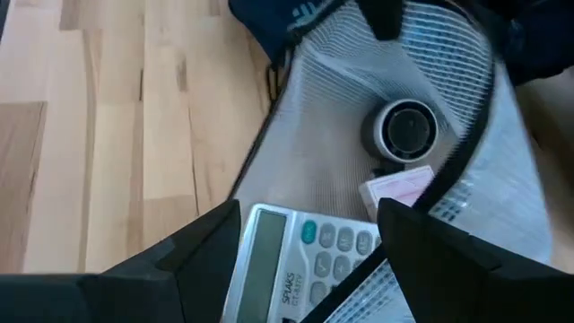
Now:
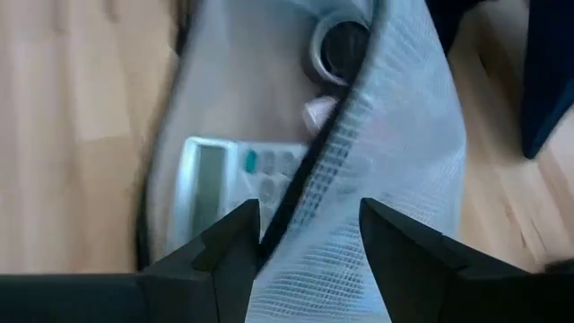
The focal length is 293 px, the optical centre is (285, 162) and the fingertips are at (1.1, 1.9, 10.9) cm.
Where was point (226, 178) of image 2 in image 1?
[282, 246]
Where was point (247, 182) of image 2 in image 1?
[302, 252]
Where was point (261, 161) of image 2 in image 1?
[319, 233]
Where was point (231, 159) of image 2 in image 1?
[289, 226]
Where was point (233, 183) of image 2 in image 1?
[288, 251]
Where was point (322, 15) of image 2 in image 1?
[389, 99]
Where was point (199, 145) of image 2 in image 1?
[262, 211]
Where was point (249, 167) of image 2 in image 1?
[307, 237]
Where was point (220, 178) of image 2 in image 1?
[282, 247]
